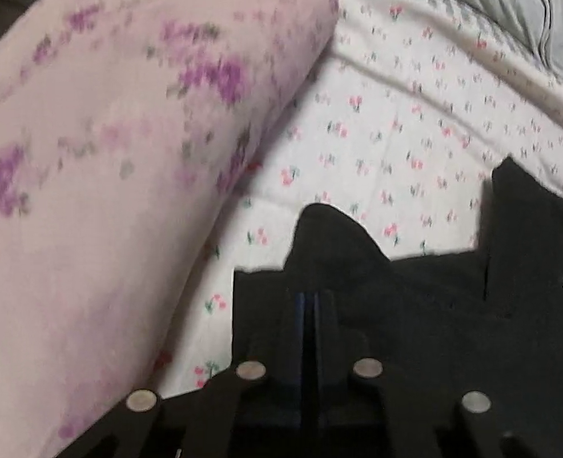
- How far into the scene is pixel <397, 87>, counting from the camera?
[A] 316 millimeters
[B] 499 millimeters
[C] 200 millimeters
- A
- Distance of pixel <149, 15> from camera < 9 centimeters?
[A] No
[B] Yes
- A
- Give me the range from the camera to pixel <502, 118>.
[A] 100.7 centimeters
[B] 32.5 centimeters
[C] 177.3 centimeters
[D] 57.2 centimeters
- B
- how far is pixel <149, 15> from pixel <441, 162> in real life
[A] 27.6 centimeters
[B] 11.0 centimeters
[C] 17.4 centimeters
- A
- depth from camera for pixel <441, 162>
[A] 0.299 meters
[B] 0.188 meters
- A
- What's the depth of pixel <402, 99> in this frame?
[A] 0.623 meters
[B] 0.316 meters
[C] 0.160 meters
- B
